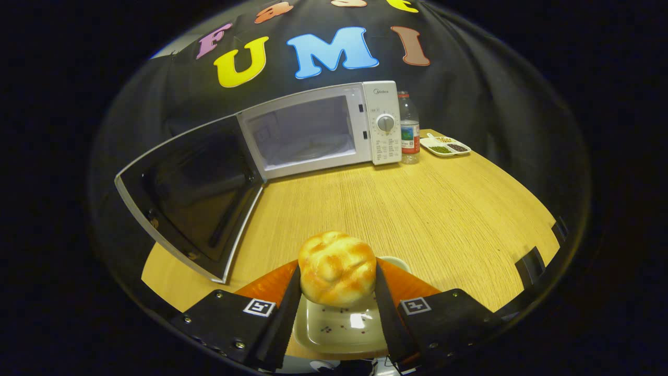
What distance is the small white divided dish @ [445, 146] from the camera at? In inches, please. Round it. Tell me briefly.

The range from the camera to the small white divided dish @ [445, 146] is 17 in.

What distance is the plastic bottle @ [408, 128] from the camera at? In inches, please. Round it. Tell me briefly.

The range from the camera to the plastic bottle @ [408, 128] is 14 in.

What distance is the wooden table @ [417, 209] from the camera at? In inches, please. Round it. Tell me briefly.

The range from the camera to the wooden table @ [417, 209] is 11 in.

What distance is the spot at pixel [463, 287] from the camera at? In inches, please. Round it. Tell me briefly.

The range from the camera to the spot at pixel [463, 287] is 5 in.

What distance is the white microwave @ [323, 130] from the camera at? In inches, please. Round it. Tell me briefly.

The range from the camera to the white microwave @ [323, 130] is 15 in.

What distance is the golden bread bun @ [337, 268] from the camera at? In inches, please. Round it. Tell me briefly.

The range from the camera to the golden bread bun @ [337, 268] is 4 in.

